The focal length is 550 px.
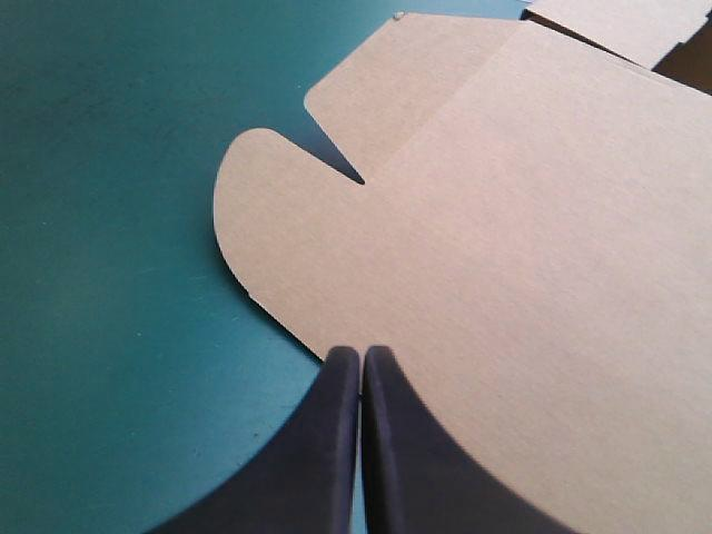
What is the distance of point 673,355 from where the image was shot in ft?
0.993

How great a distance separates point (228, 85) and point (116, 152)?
121mm

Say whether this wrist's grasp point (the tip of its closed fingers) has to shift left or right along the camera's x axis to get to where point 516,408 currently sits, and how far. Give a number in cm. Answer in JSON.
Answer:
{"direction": "right", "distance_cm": 8.3}

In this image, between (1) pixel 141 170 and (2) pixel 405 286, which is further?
(1) pixel 141 170

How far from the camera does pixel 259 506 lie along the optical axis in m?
0.064

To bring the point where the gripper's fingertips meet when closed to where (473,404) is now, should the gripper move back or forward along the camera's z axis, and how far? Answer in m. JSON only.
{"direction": "forward", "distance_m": 0.165}

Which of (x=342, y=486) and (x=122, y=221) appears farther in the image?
(x=122, y=221)

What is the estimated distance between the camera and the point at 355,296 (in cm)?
32.8

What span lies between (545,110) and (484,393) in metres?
0.196

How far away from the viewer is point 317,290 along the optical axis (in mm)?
327

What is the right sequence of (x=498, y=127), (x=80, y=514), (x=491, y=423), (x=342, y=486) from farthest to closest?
(x=498, y=127) → (x=491, y=423) → (x=80, y=514) → (x=342, y=486)

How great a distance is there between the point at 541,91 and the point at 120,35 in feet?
1.232

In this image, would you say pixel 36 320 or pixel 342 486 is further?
pixel 36 320

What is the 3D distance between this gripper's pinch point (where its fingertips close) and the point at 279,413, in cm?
16.7

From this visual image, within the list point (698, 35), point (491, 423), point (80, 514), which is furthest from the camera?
point (698, 35)

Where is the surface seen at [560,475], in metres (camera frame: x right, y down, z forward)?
(0.099, 0.113, 0.267)

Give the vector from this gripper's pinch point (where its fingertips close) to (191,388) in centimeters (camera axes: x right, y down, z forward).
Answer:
(-8.4, 4.3, 15.8)

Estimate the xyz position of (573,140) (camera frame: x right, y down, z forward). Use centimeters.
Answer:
(14.3, -6.5, 36.0)

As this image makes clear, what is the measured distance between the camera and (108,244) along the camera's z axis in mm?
340

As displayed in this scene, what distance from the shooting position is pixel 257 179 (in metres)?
0.371

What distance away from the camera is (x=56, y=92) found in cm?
44.0

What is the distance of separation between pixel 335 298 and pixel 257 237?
0.222ft

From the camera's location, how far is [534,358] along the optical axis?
310 millimetres

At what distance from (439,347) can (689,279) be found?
147mm

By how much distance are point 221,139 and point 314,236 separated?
128mm

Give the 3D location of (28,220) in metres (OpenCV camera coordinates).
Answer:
(-0.204, -0.013, 0.347)

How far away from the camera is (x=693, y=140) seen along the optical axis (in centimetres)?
34.4
